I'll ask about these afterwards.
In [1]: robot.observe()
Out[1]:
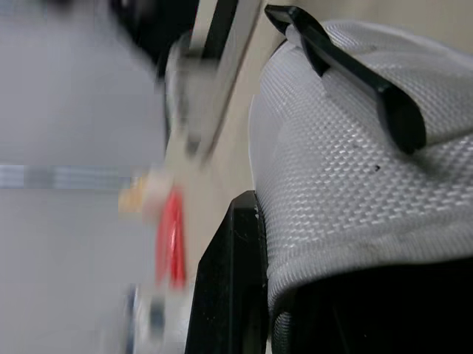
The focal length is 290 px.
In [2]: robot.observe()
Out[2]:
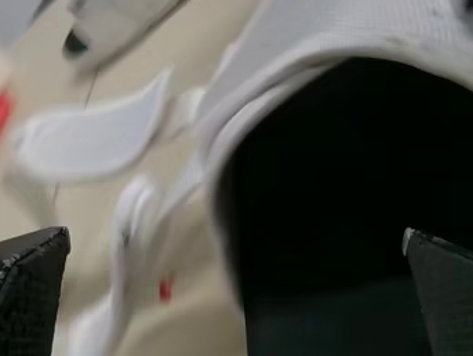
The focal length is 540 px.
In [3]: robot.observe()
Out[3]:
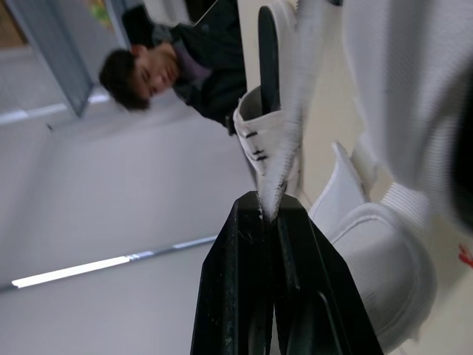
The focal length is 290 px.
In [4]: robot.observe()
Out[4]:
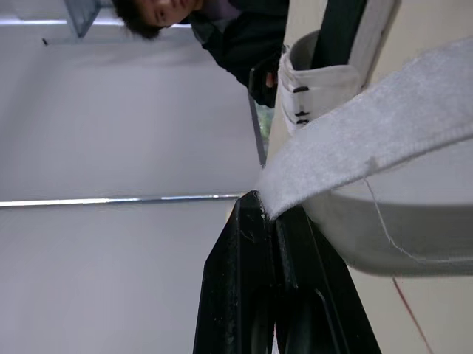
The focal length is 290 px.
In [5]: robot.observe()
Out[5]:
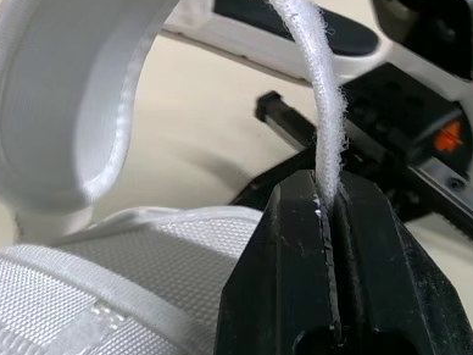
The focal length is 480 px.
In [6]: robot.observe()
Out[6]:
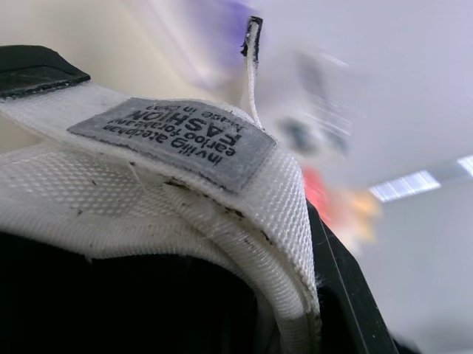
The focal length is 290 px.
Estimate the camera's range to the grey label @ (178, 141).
About 63 mm.
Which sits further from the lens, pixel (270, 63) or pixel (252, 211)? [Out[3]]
Pixel (270, 63).
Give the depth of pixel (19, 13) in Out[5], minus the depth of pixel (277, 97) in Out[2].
-28 mm.
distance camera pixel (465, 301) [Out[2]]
About 84 mm.
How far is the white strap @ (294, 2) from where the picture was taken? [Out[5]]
About 77 mm.
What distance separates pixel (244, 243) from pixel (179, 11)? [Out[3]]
About 156 mm.
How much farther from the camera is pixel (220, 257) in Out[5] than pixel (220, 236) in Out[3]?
38 mm.
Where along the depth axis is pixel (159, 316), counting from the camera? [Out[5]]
About 88 mm.
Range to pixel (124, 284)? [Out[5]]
About 95 mm.
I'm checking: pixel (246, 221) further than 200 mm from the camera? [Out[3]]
No.
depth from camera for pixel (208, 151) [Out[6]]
About 61 mm.
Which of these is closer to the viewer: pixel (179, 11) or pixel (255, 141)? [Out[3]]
Pixel (179, 11).
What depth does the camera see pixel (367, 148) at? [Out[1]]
About 60 mm.
